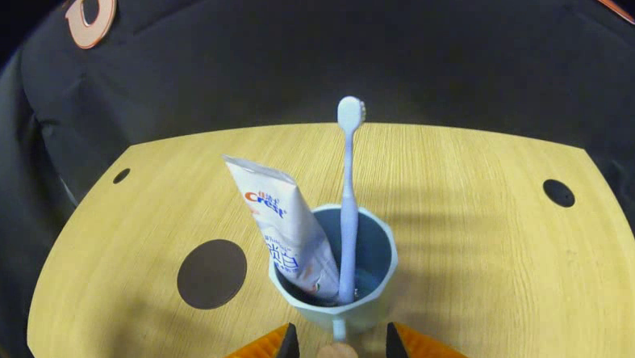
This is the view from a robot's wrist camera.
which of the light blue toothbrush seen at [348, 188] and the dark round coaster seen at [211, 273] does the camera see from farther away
the dark round coaster

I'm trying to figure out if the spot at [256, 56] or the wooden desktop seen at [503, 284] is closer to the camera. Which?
the wooden desktop seen at [503, 284]

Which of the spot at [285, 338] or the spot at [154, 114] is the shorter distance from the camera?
the spot at [285, 338]

